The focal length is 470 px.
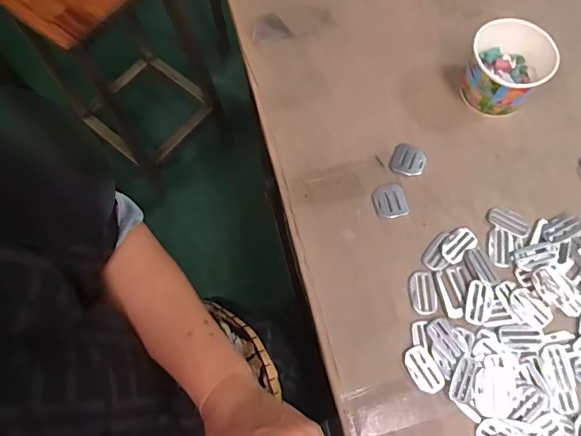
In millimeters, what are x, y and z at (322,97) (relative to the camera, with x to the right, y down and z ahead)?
(41, -157, 612)

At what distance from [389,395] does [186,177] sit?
114.4cm

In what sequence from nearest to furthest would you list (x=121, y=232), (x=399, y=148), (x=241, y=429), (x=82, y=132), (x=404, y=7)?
(x=241, y=429) → (x=121, y=232) → (x=399, y=148) → (x=404, y=7) → (x=82, y=132)

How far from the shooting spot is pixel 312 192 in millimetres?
555

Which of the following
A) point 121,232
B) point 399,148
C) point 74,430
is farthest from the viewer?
point 399,148

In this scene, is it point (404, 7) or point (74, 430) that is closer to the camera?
point (74, 430)

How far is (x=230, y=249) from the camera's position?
1.352m

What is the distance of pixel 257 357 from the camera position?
0.585 m

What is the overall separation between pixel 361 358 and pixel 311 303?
80mm

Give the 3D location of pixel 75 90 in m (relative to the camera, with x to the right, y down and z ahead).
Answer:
(-0.622, -0.368, 1.362)

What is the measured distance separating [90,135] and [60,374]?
134.9 centimetres

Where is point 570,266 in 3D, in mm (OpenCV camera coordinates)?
(306, 53, 511)

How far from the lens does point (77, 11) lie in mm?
903

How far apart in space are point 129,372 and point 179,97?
4.226ft

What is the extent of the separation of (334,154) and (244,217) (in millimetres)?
832

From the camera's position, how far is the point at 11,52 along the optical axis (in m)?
1.226

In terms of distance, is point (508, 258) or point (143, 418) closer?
point (143, 418)

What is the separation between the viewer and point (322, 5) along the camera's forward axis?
0.663m

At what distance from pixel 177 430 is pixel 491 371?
0.305 meters

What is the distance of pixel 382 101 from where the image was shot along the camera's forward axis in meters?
0.604

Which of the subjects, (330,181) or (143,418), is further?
(330,181)

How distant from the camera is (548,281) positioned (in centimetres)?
50.1

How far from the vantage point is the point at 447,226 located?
536mm
